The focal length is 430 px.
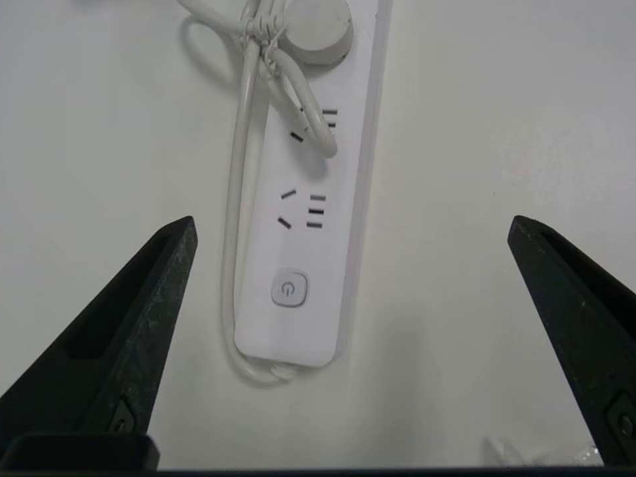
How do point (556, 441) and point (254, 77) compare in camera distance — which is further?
point (254, 77)

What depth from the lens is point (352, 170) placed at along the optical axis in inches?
7.91

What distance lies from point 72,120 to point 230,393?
8.08 inches

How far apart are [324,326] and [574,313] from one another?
117 mm

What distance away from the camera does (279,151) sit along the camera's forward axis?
211 mm

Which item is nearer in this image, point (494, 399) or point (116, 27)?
point (494, 399)

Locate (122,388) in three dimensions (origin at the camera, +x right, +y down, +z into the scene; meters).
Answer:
(-0.035, 0.027, 0.076)

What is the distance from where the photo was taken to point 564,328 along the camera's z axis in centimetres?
9.5

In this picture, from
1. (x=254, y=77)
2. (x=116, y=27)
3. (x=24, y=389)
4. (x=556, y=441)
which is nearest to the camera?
(x=24, y=389)

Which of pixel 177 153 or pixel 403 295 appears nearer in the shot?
pixel 403 295

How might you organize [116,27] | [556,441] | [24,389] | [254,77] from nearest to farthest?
[24,389]
[556,441]
[254,77]
[116,27]

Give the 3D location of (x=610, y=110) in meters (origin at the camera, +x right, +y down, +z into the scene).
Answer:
(0.143, -0.063, 0.207)

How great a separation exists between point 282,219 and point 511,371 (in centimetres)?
13.0

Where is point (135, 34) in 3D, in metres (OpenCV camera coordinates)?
(-0.120, -0.134, 0.280)

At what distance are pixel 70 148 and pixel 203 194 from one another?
10.4 cm

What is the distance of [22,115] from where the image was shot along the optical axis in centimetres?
29.1

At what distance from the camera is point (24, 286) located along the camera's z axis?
271 millimetres

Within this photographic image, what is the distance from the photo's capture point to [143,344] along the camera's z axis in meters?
0.085

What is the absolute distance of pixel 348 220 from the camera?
198 millimetres

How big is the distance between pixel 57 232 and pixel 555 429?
0.984 ft

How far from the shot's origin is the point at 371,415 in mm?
212

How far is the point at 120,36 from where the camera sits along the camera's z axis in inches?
11.12

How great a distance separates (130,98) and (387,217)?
182mm
